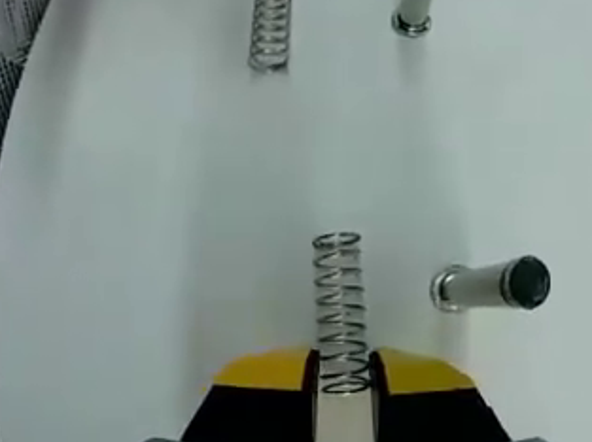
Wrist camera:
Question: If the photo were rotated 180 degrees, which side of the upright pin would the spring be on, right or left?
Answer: Right

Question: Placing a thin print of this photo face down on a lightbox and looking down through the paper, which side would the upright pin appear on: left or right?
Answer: Left

